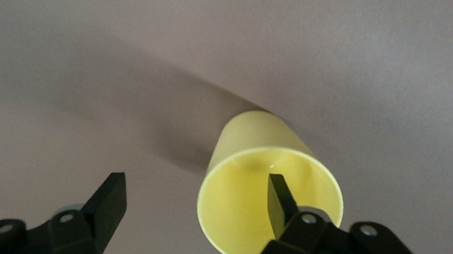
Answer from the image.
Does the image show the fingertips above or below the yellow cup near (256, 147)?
The fingertips appear below the yellow cup near (256, 147) in the image.
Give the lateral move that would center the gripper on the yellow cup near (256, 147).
Just about 1.2 in right.
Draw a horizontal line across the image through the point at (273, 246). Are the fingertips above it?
Yes.
